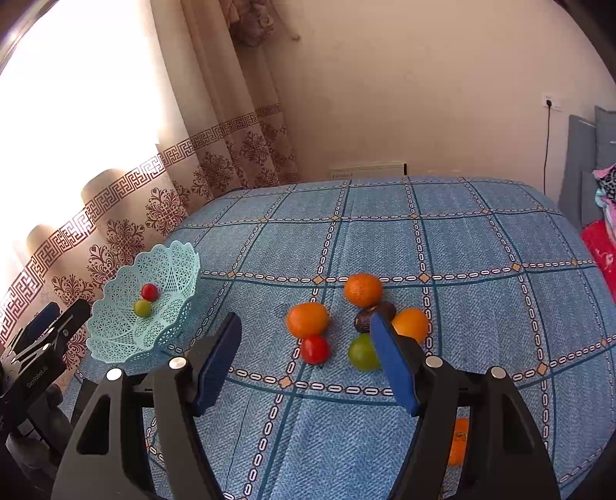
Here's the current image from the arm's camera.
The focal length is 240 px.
Of pixel 419,110 and pixel 452,174, the more remote from the camera is pixel 452,174.
In camera coordinates, pixel 380,131 has a depth of 1037 millimeters.
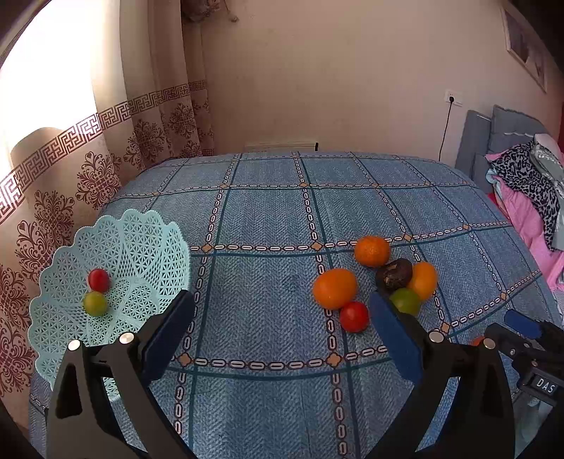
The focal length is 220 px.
Of pixel 188,165 and pixel 185,312, the more remote from the camera is pixel 188,165.
In camera coordinates, pixel 326,346 has a depth of 166 millimeters.
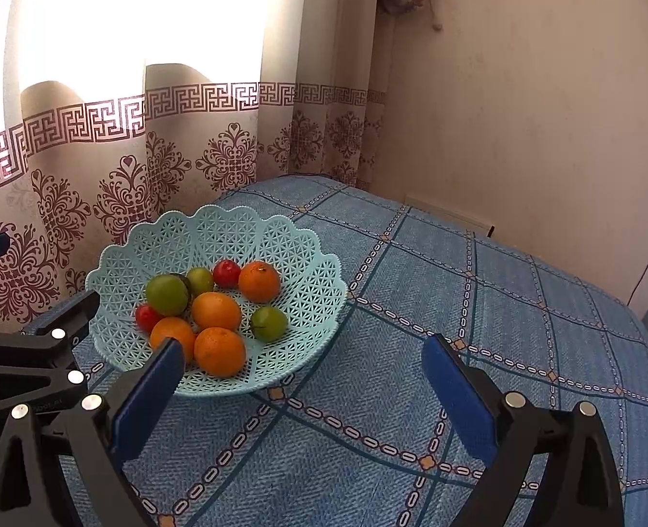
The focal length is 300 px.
Of pixel 246,43 and pixel 534,118, the more remote from the camera is pixel 534,118.
In camera coordinates, pixel 444,104 has a depth of 998 millimeters.
